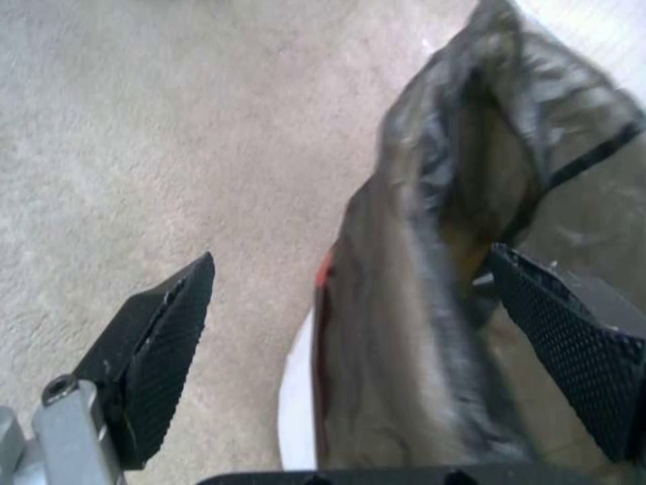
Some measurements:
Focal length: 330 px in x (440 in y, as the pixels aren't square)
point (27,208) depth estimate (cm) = 29.4
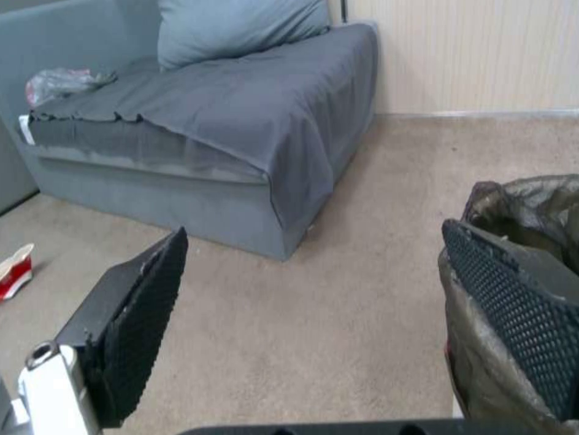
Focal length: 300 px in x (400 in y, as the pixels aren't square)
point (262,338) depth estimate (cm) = 59.1
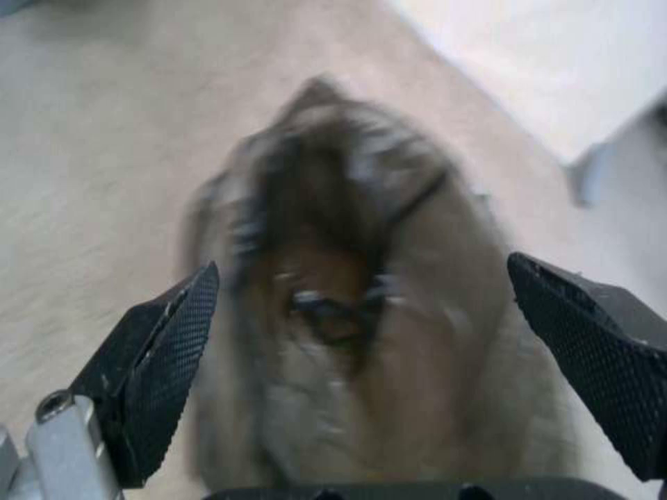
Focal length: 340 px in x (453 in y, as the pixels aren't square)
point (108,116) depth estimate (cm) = 44.5
